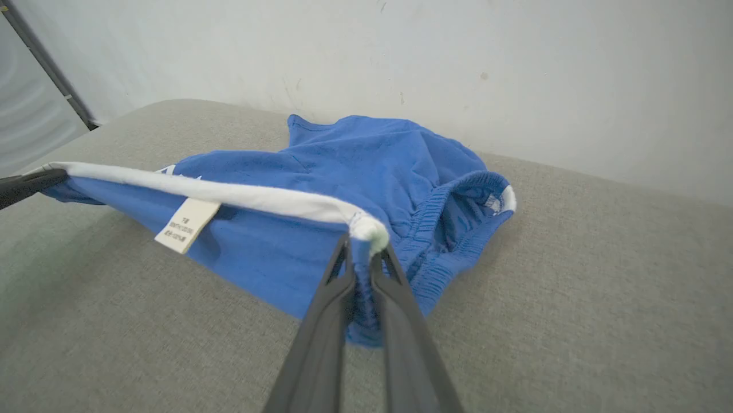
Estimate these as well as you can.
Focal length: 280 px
Input: Depth of the spot at <354, 163> from the viewer? (Unit: cm) A rough figure will do. Spell it out.
Output: twenty-eight centimetres
Input: Say which is nearer to the lens: the spot at <576, 180> or the spot at <672, 355>.
Output: the spot at <672, 355>
Input: Along the viewing direction, how far away is the elastic waistband at pixel <458, 211>? (Unit: cm) A rough figure will do. Spell it out.
Output: twenty-one centimetres
Input: For this photo, is the spot at <527, 21> or the spot at <569, 278> closer to the camera?
Output: the spot at <569, 278>
Input: How far is the spot at <485, 374> from where the picture was taken? (Unit: cm) A rough figure will do. Spell it out.
Output: fifteen centimetres
